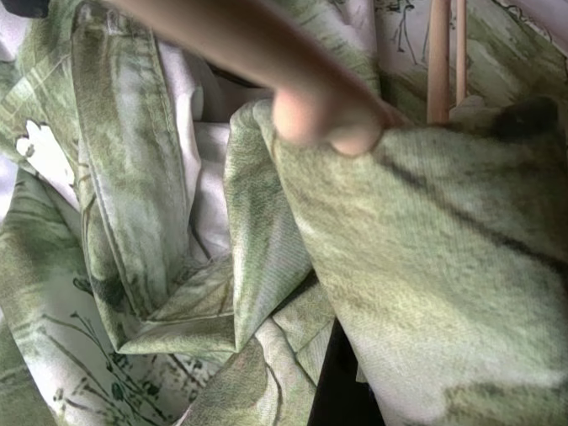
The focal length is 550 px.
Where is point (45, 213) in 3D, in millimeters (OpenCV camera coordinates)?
(-96, 1, 238)

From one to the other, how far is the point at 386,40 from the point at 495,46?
0.061m

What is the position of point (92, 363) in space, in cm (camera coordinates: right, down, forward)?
(-6.9, 5.5, 20.6)

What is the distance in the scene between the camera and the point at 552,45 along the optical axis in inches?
11.38

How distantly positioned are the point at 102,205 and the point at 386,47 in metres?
0.176

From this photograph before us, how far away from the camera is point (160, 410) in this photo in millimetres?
208

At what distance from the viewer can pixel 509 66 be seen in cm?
28.3

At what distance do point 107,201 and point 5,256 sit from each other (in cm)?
7.6

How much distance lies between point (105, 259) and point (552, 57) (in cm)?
25.3

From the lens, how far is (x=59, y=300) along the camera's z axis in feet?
0.705

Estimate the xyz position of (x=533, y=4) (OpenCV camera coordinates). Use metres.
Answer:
(0.143, -0.120, 0.299)

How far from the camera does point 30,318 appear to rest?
0.686 ft

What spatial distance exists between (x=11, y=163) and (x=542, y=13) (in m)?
0.282

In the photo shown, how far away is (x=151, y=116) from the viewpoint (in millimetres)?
173

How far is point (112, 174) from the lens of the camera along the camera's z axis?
16.8cm

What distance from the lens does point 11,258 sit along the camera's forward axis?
21.9 cm

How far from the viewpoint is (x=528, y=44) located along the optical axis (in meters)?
0.289
